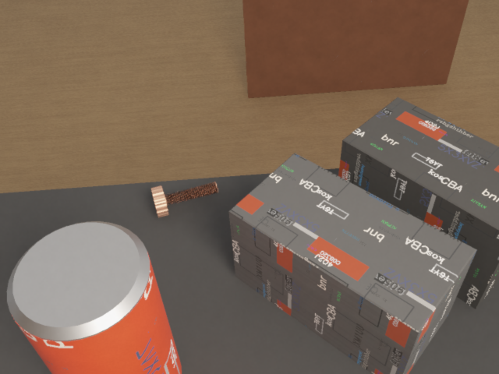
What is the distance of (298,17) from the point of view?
1795mm

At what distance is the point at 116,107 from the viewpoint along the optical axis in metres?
2.021

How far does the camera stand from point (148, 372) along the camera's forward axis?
0.281m

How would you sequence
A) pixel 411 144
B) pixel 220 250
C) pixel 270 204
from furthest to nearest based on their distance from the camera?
pixel 220 250
pixel 411 144
pixel 270 204

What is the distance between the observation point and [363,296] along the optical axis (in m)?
0.292

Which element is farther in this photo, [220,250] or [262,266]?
[220,250]

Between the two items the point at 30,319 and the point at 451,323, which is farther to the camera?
the point at 451,323

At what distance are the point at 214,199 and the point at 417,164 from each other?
0.548ft

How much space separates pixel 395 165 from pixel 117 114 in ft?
5.774

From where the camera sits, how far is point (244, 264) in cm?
36.8

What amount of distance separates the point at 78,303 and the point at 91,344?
19mm

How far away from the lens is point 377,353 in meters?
0.317

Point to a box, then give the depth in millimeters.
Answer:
(348, 264), 306 millimeters

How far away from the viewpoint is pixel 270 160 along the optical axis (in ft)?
5.895

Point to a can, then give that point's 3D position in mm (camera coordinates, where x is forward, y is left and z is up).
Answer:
(93, 303), at (239, 69, -51)

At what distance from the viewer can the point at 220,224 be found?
42.5 cm

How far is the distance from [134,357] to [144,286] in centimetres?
4.0

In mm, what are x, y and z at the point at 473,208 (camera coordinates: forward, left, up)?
(322, -133, -13)

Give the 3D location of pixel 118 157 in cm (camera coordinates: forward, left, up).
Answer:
(183.5, 44.0, 9.9)
